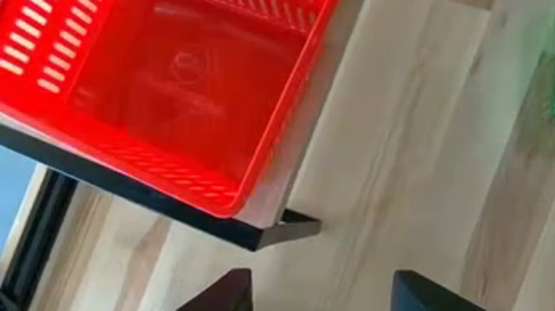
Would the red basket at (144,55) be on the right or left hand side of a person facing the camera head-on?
right
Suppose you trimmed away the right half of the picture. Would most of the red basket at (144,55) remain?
yes
